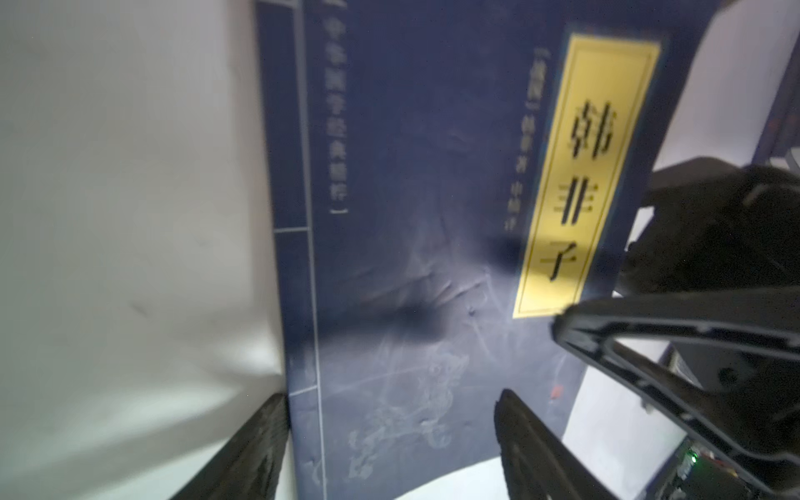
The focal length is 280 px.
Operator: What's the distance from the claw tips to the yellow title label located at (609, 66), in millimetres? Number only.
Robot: 121
